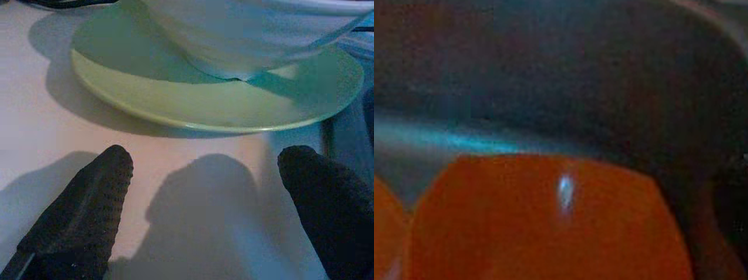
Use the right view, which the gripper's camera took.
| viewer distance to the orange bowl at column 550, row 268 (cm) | 40 |
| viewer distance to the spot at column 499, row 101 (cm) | 47 |
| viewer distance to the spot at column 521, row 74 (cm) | 45 |
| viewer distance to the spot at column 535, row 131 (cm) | 48 |
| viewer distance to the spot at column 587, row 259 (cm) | 40 |
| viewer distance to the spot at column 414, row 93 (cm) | 47 |
